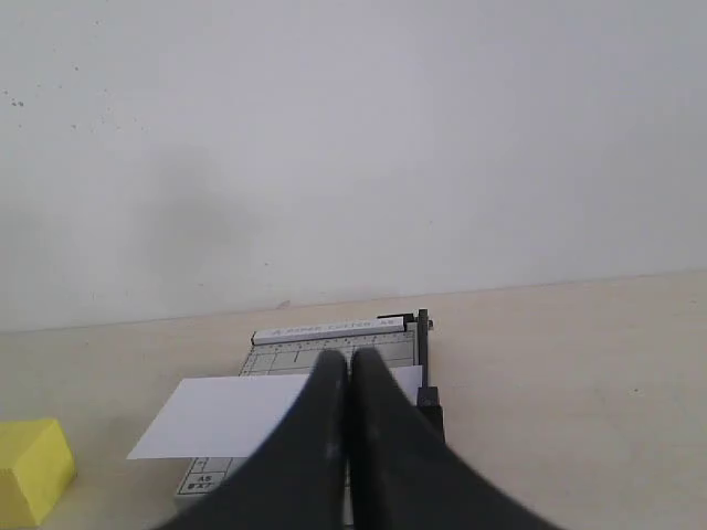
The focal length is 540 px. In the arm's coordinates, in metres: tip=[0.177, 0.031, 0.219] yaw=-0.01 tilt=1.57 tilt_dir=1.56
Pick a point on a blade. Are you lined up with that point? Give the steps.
Blade: at (425, 370)
Where the gripper would land, going straight down: below the image
Offset right in the image ≈ 0.035 m
Offset up in the image ≈ 0.307 m
Image right, in the arm's axes = (cos(yaw), sin(yaw)) = (cos(-0.01), sin(-0.01)) = (1.000, -0.010)
Image up, in the arm's axes = (-sin(yaw), cos(yaw)) = (0.010, 1.000)
Move = offset right × image right + offset up × image up = 0.035 × (1.000, -0.010) + 0.307 × (0.010, 1.000) = (0.038, 0.307) m
New position = tip + move = (0.177, 0.031) + (0.038, 0.307) = (0.215, 0.338) m
Distance to move = √(0.038² + 0.307²) = 0.309 m
Lined up (within 0.02 m)? 0.309 ≥ 0.02, so no
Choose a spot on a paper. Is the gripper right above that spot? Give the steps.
Paper: at (227, 415)
Where the gripper would land, going straight down: below the image
Offset right in the image ≈ -0.142 m
Offset up in the image ≈ 0.293 m
Image right, in the arm's axes = (cos(yaw), sin(yaw)) = (cos(-0.01), sin(-0.01)) = (1.000, -0.010)
Image up, in the arm's axes = (-sin(yaw), cos(yaw)) = (0.010, 1.000)
Move = offset right × image right + offset up × image up = -0.142 × (1.000, -0.010) + 0.293 × (0.010, 1.000) = (-0.139, 0.294) m
New position = tip + move = (0.177, 0.031) + (-0.139, 0.294) = (0.038, 0.325) m
Distance to move = √((-0.139)² + 0.294²) = 0.325 m
Lined up (within 0.02 m)? 0.325 ≥ 0.02, so no
